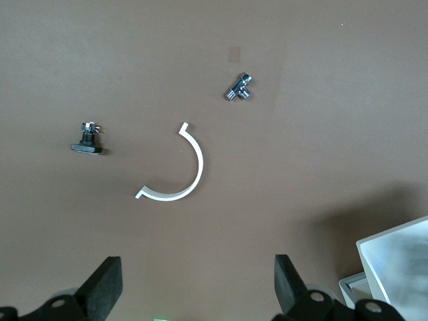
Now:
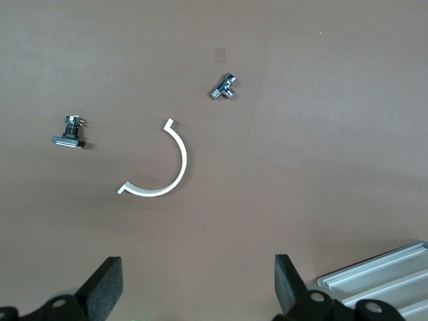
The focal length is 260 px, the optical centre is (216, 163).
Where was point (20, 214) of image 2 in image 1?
[43, 219]
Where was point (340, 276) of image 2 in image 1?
[361, 278]
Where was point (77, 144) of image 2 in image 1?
[94, 151]
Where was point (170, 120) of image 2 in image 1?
[185, 124]
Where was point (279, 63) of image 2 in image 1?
[297, 60]
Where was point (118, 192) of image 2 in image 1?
[136, 197]
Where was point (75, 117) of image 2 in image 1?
[91, 124]
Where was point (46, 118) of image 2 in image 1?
[63, 126]
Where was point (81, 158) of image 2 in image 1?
[98, 164]
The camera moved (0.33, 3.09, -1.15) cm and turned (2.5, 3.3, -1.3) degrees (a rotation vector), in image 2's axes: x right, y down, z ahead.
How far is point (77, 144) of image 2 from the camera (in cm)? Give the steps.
Match in image 1: (94, 151)
Lens distortion: small
With the camera's turn undone = (94, 151) rotated by (-2.5, -3.3, 1.3) degrees = (76, 159)
Disparity in y = 159 − 144 = 15 px
Pixels from centre = 159 − 163 = -4 px
Depth = (focal length × move down − pixels from centre × move ahead) / disparity = (260 × 3.09 − (-4) × (-1.15)) / 15 = (803.4 − 4.6) / 15 = 798.8 / 15 = 53.3 cm
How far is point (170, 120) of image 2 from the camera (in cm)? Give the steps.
Match in image 1: (185, 124)
Lens distortion: small
With the camera's turn undone = (185, 124) rotated by (-2.5, -3.3, 1.3) degrees = (171, 134)
Disparity in y = 134 − 120 = 14 px
Pixels from centre = 134 − 163 = -29 px
Depth = (focal length × move down − pixels from centre × move ahead) / disparity = (260 × 3.09 − (-29) × (-1.15)) / 14 = (803.4 − 33.35) / 14 = 770.05 / 14 = 55.0 cm
